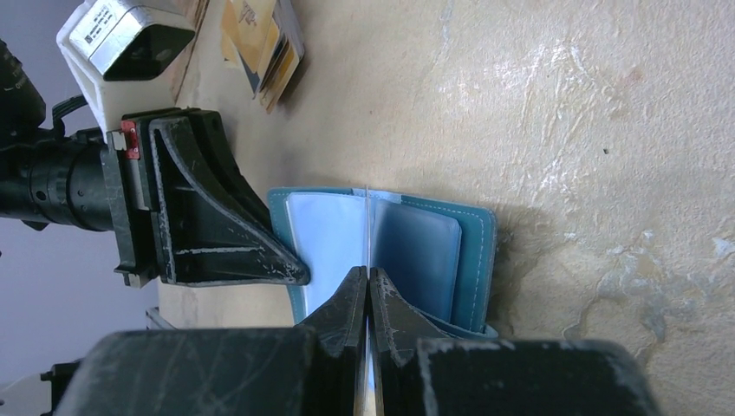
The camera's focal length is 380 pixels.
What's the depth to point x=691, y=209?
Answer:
10.3cm.
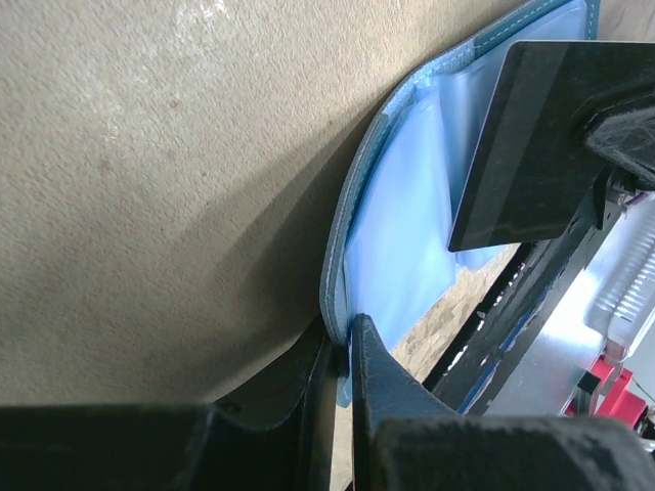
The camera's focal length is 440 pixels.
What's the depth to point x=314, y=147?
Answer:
11.9cm.
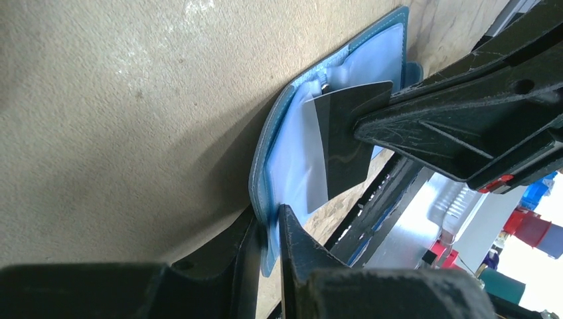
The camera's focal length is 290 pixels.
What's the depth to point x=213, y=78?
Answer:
10.6cm.
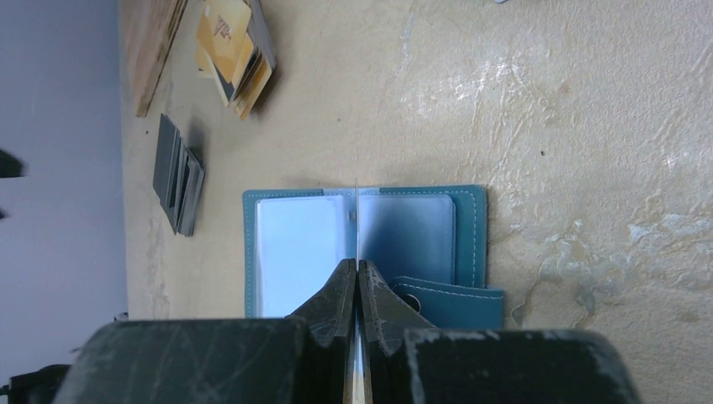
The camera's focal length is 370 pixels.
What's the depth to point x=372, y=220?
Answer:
18.7cm.
